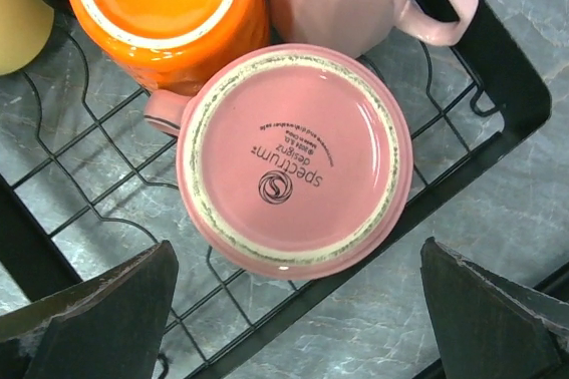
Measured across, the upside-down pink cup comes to 8 cm.
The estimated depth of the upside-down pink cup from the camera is 16 cm.
